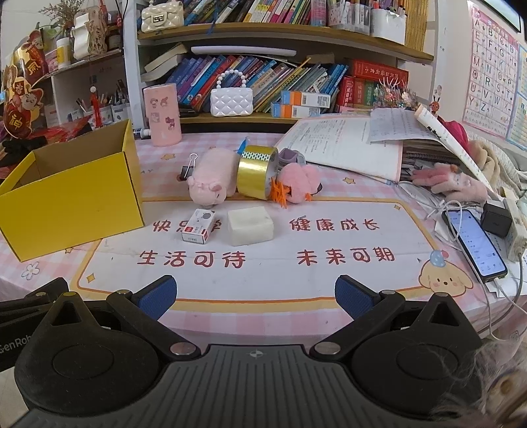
Which is shorter in length in real life, the pink canister or the small white staple box located at [198, 226]?
the small white staple box
To be placed on the open book, does the small white staple box located at [198, 226] have to go down or up in the frame?
up
Across the image, toward the pink canister, which way does the pink fluffy toy need to go? Left or right?
left
Direction check: does moving the gold tape roll to the open book mean going left or right in the image?
right
If the robot picked up the pink pig plush, would it need to carry it left or right to reach the open book?
right
To get to the pink fluffy toy, what vertical direction in the photo does the pink canister need to move in?
down
